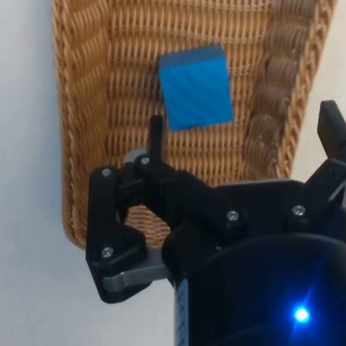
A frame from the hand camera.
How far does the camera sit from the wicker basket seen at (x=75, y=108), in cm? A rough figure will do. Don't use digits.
thirty-four centimetres
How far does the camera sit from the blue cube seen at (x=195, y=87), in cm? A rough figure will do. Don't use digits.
thirty-two centimetres
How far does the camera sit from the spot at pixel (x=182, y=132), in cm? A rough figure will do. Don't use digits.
thirty-nine centimetres
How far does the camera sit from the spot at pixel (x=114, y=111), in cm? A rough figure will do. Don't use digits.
thirty-eight centimetres
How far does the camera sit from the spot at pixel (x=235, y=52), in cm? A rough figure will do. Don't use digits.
thirty-six centimetres
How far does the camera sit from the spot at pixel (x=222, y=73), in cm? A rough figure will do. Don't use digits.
thirty-two centimetres
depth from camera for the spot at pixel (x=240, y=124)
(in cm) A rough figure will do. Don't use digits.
thirty-nine centimetres
